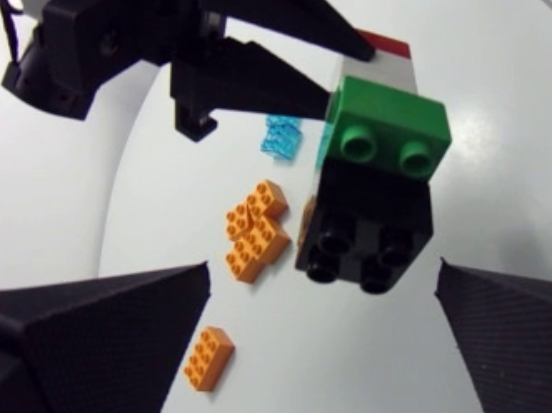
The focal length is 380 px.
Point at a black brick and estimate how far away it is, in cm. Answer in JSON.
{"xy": [367, 230], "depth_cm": 9.7}
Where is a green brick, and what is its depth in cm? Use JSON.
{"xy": [389, 129], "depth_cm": 9.6}
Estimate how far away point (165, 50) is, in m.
0.173
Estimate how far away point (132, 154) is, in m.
0.814
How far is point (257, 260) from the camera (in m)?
0.336
